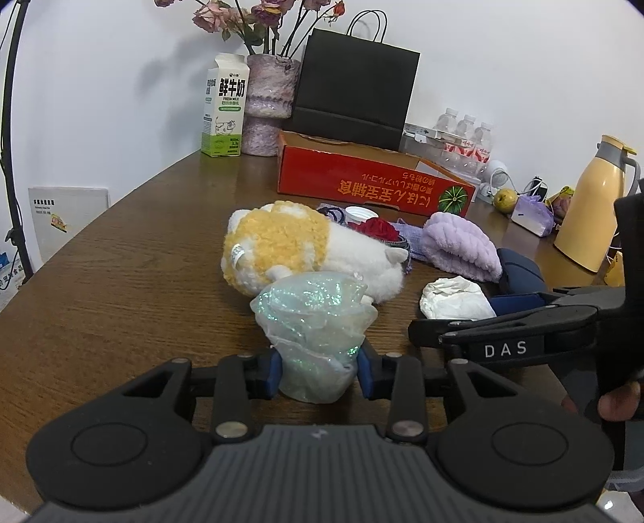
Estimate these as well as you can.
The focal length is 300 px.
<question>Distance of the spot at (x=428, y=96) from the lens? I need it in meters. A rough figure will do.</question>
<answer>0.69 meters</answer>
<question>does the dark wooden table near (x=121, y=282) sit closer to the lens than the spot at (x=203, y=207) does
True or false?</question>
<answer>True</answer>
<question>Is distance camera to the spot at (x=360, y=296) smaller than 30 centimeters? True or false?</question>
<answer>True</answer>
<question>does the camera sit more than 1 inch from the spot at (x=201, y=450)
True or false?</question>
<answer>True</answer>
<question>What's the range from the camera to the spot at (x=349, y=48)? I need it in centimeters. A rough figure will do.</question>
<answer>54 centimeters</answer>
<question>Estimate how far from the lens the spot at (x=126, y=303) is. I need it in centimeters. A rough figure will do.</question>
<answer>18 centimeters</answer>
